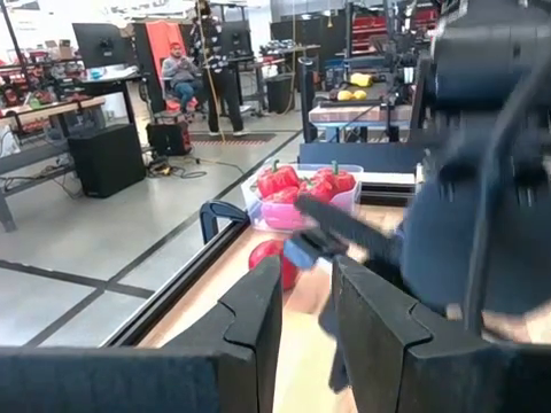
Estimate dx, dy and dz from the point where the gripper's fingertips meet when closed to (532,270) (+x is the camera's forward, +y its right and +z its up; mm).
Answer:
(30, 87, -4)

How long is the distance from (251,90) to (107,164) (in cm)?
328.8

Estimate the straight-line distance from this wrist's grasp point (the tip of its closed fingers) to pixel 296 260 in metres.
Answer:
0.183

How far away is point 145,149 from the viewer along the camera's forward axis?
4257mm

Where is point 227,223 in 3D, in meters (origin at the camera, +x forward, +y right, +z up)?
(0.683, -0.087, -0.031)

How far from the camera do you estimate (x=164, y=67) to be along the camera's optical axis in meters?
4.449

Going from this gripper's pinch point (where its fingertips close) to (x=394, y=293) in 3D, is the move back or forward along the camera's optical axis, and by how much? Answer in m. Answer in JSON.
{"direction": "back", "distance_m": 0.030}

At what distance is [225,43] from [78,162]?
2.607m

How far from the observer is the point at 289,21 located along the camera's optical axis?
509.7cm

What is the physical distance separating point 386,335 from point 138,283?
2.188 m

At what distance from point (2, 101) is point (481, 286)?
161.01 inches

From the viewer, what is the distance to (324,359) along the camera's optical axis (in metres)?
0.379

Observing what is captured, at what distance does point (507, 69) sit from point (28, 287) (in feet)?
8.409

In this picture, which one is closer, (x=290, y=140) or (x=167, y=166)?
(x=167, y=166)

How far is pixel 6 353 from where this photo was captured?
34 millimetres

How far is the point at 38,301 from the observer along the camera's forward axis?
200.5 centimetres

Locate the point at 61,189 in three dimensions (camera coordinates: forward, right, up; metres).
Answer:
(3.755, -2.168, 0.168)

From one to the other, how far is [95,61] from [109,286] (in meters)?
2.623

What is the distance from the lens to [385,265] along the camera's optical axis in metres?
0.229

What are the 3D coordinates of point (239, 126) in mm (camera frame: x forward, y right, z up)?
(5318, -513, 1135)

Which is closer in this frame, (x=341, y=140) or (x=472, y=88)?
(x=472, y=88)

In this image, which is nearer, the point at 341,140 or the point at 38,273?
the point at 341,140

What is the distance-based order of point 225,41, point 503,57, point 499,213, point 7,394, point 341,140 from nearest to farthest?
1. point 7,394
2. point 499,213
3. point 503,57
4. point 341,140
5. point 225,41

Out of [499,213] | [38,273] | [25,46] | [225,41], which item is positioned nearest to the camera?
[499,213]

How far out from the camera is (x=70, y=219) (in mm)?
3026

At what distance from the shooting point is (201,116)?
5.671 m

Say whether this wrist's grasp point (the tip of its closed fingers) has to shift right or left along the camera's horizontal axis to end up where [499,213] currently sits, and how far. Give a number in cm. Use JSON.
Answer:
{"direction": "right", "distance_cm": 7.6}
